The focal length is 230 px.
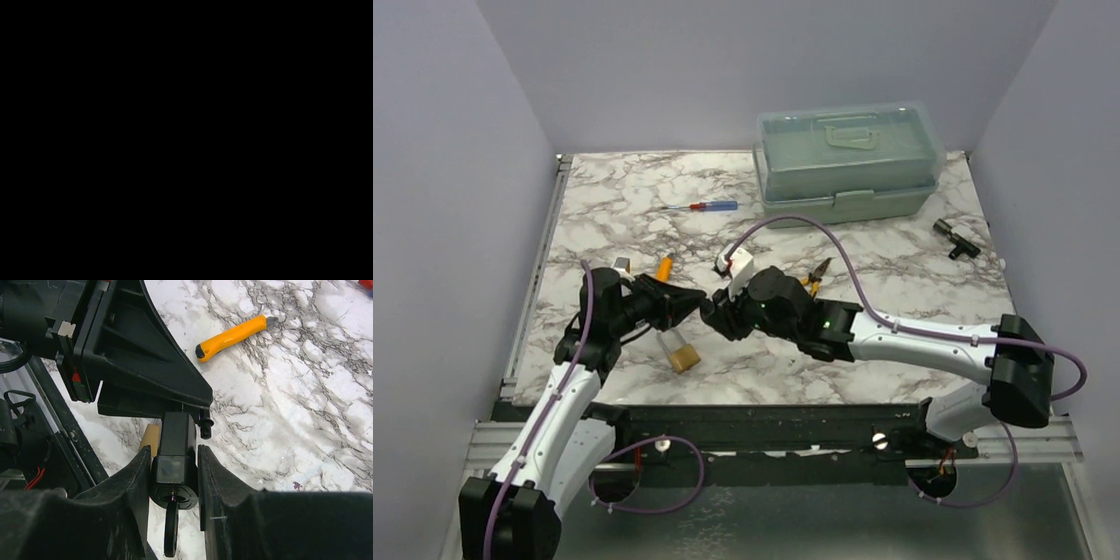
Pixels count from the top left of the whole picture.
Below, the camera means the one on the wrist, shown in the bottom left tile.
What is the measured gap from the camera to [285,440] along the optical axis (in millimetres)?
320

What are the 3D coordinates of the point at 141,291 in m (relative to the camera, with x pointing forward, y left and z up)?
(0.152, 0.032, 0.087)

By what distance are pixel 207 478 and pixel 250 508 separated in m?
0.054

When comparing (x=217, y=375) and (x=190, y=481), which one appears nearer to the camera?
(x=190, y=481)

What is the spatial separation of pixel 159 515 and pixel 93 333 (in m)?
0.267

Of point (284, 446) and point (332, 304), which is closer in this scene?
point (284, 446)

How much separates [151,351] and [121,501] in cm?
10.2

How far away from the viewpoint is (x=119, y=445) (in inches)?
14.18

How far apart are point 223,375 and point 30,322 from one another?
272mm

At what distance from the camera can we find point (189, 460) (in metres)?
0.124

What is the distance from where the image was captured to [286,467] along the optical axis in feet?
1.018

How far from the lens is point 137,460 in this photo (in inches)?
4.51

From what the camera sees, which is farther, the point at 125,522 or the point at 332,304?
the point at 332,304

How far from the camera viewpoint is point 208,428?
0.597 ft

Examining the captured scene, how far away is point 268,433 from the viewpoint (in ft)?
1.070

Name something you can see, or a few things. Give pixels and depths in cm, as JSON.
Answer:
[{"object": "black padlock", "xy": [176, 433], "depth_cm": 13.1}]

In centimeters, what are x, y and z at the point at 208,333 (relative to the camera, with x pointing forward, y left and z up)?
(38.7, -3.5, 15.0)

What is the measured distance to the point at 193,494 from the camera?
0.408 feet
